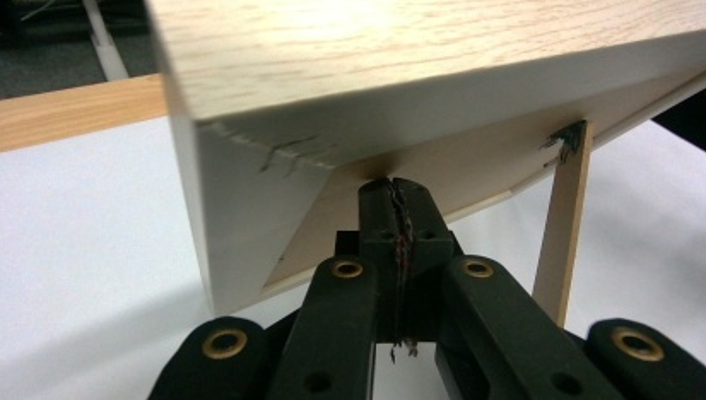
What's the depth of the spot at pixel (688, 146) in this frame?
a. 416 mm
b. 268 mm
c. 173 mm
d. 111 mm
a. 416 mm
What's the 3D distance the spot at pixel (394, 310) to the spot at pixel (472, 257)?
21 mm.
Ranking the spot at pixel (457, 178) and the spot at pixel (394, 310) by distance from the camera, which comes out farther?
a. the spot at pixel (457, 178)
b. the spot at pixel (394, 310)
a. the spot at pixel (457, 178)
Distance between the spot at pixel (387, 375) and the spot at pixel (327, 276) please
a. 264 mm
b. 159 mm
b. 159 mm
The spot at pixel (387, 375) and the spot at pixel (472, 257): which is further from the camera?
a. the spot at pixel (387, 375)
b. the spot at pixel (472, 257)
a. the spot at pixel (387, 375)
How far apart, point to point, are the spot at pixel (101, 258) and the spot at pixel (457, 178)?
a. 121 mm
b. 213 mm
b. 213 mm
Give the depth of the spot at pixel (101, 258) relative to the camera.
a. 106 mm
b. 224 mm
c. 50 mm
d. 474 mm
b. 224 mm
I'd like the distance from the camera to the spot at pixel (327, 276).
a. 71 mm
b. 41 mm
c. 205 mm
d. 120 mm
a. 71 mm
